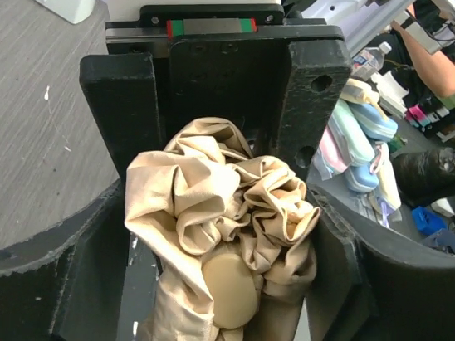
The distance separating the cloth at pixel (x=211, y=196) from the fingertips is 2.6in.
